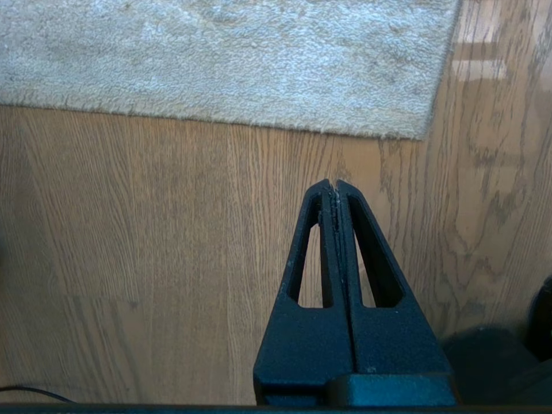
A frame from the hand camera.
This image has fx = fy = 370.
The spot at (439,290) to the spot at (122,250), how far in m?
A string stretched from the spot at (439,290) to the spot at (122,250) would measure 0.454 m.
depth from camera for the spot at (439,290)
Report lengths in m.
In this image, the depth of the spot at (439,290) is roughly 0.514 m.
More than 0.2 m between the camera and the spot at (406,144)? Write 1 for yes and 0 for no.
1
Could you figure out which of the spot at (88,56) and the spot at (61,181) is farther away?
Of the pair the spot at (88,56) and the spot at (61,181), the one farther out is the spot at (61,181).
Which has more distance from the camera: the spot at (479,86) or the spot at (122,250)?
Of the spot at (122,250) and the spot at (479,86), the one sitting further away is the spot at (122,250).
depth from camera for the spot at (41,108)
Report lengths in m.
From where the picture was taken, the spot at (41,108) is about 0.471 m away.
